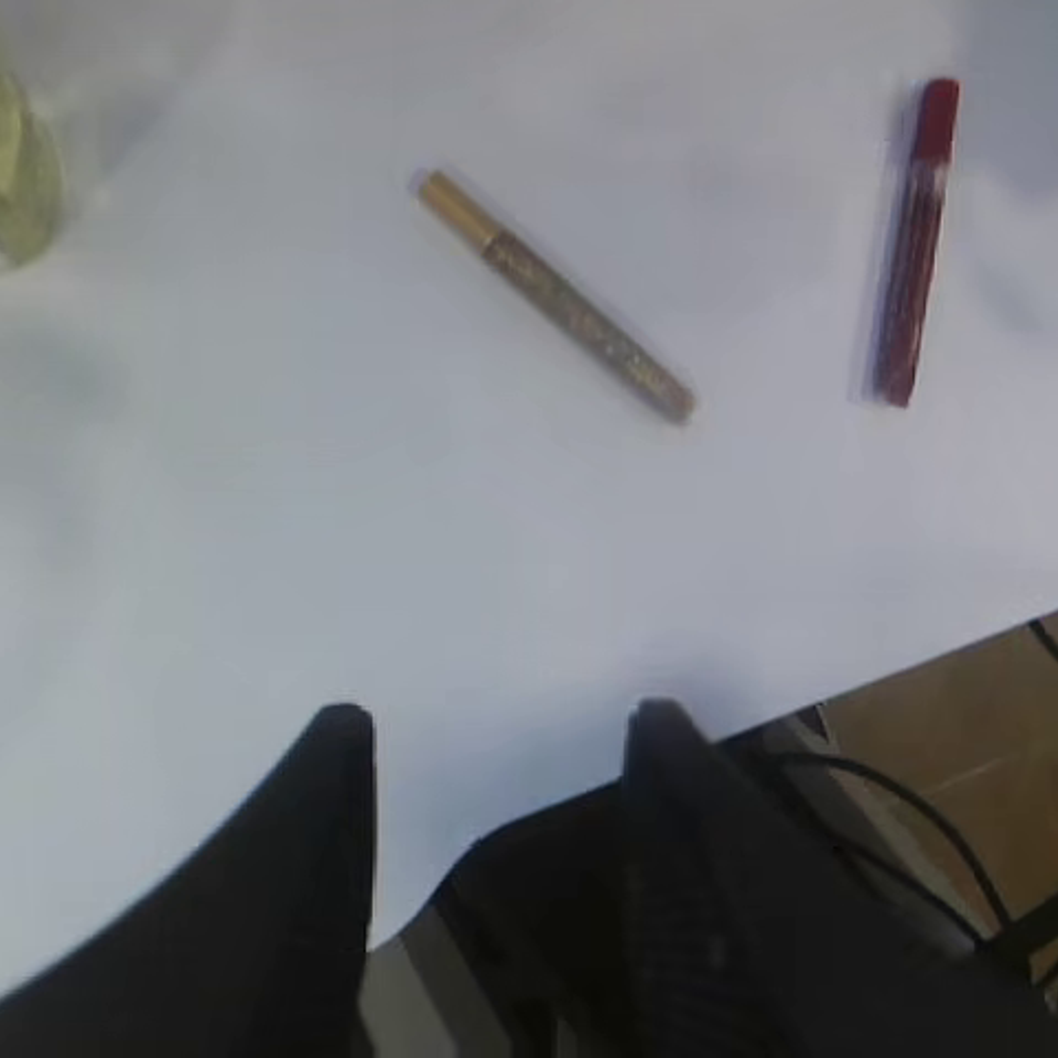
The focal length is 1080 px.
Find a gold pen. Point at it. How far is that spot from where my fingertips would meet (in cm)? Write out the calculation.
Where the fingertips would meet: pixel (502, 778), depth: about 12.0 cm
Gold pen: pixel (508, 254), depth: about 38.2 cm
Ahead = object depth - fingertip depth = 38.2 - 12.0 = 26.2 cm
Right of the fingertips: about 0.7 cm
Down from the fingertips: about -11.6 cm
Total distance = sqrt(ahead^2 + right^2 + down^2) = sqrt(26.2^2 + 0.7^2 + (-11.6)^2) = 28.7 cm
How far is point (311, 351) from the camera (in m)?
0.38
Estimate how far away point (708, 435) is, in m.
0.41
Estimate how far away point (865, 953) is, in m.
0.07
